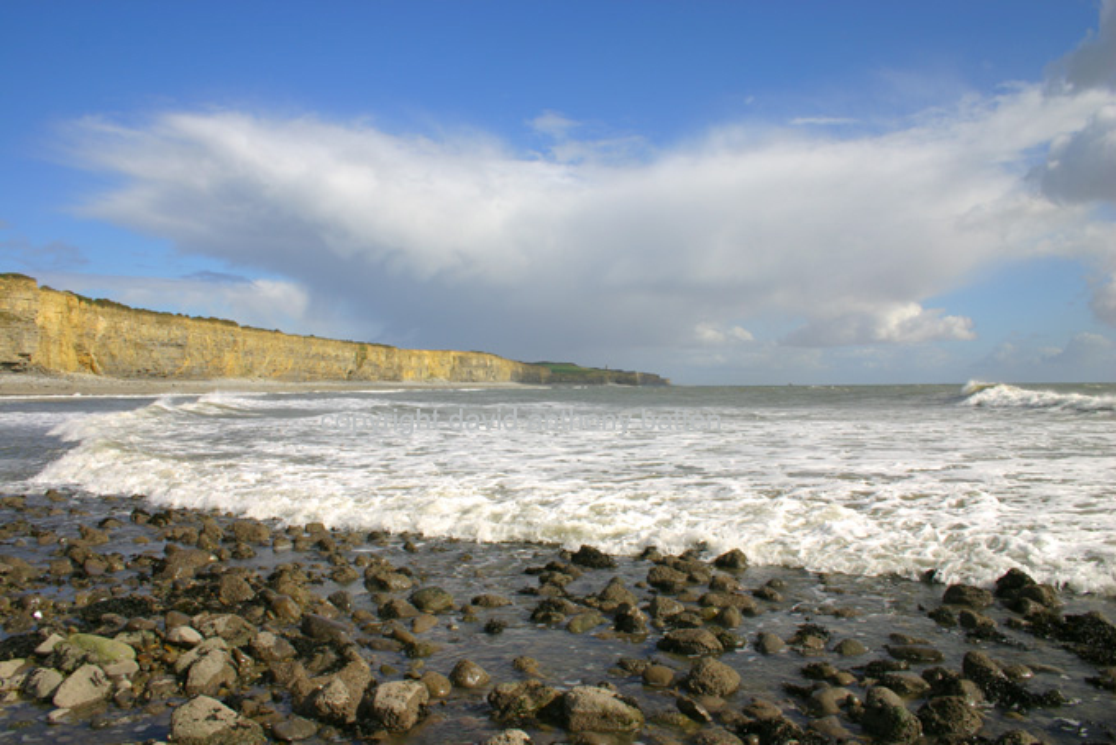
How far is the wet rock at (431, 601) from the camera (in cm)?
507.0
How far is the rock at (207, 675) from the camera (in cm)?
373.6
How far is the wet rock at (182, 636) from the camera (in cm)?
420.3
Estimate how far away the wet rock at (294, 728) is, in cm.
323.7
